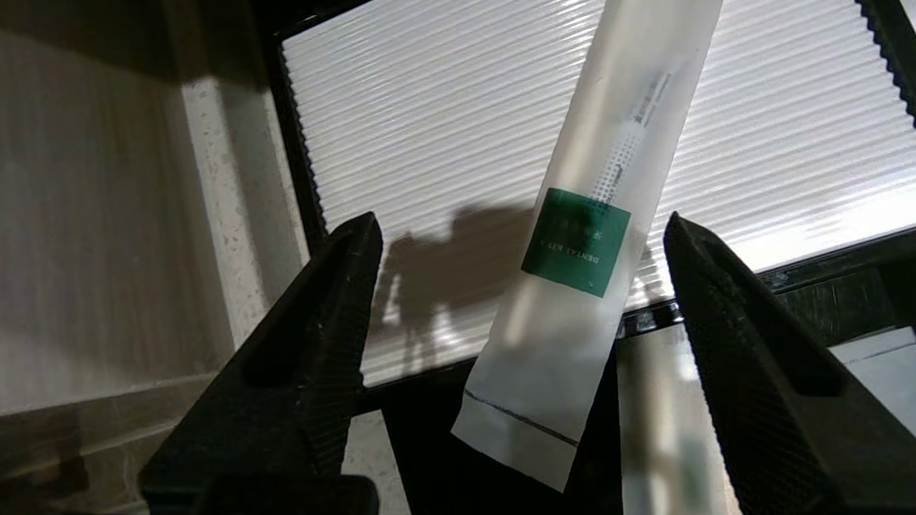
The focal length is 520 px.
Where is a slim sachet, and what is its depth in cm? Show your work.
Location: (600, 203)
Opposite edges: (540, 192), (649, 228)
Span in pixels = √((649 − 540)² + (228 − 192)²) = 115 px
True span ≈ 3.6 cm
Depth = focal length × true span / span in pixels = 520 × 3.6 / 115 = 16.3 cm
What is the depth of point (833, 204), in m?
0.16
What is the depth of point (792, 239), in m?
0.16
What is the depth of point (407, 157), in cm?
19.0
